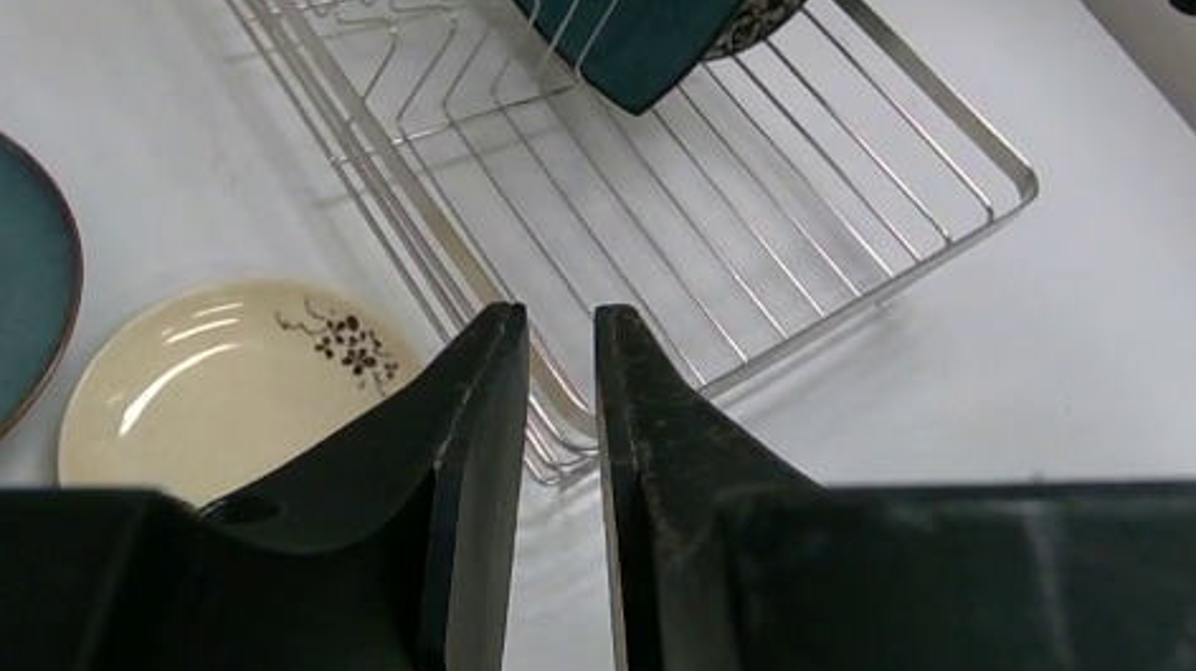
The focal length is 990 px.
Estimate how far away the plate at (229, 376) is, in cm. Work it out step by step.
Real span ≈ 13.8 cm
Edges: (61, 475), (358, 306)
Apparent span = √((358 − 61)² + (475 − 306)²) = 342 px
Distance = focal length × real span ÷ apparent span = 990 × 13.8 ÷ 342 = 39.9 cm
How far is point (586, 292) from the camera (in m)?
0.518
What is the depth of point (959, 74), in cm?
75.1
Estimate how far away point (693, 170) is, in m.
0.598
